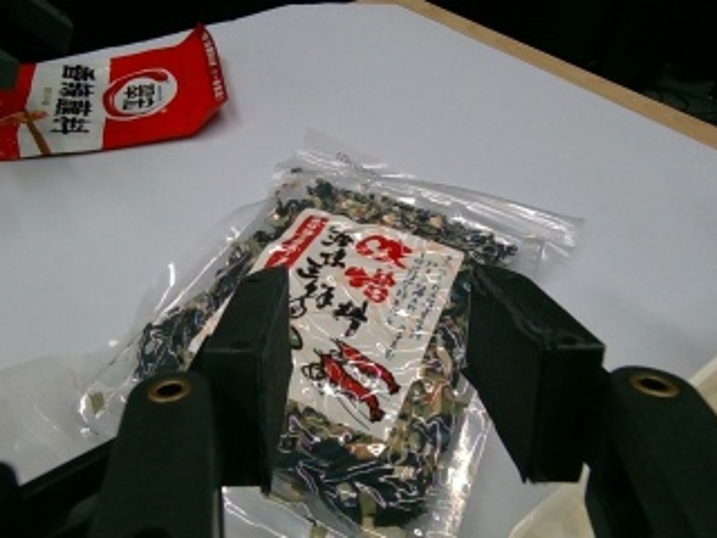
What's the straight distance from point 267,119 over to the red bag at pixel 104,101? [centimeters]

14.4 cm.

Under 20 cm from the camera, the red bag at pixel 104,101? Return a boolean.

False

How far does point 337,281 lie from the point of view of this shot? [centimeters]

25.3 cm.

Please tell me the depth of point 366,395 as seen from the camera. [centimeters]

21.1 cm.

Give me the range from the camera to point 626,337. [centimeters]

25.5 cm.

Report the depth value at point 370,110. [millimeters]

407 mm.

